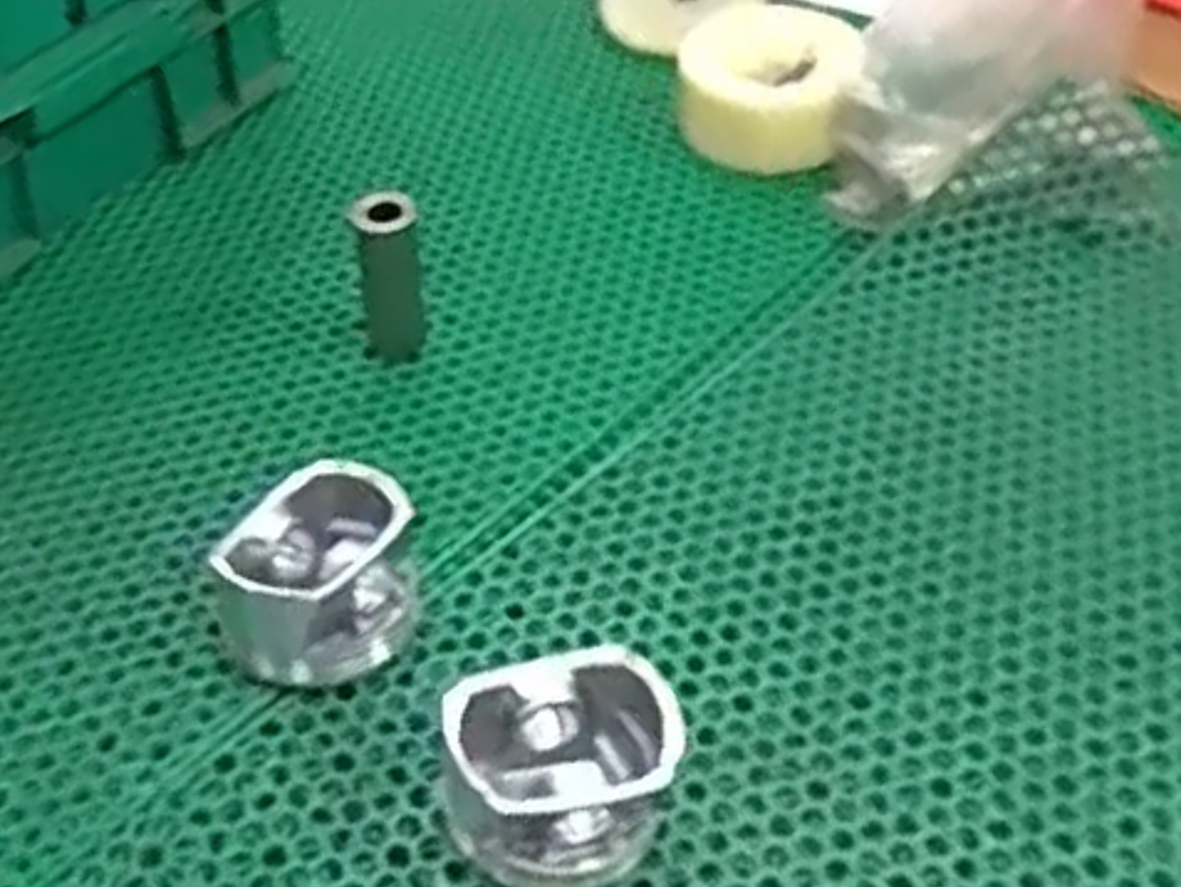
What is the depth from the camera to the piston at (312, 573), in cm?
59.5
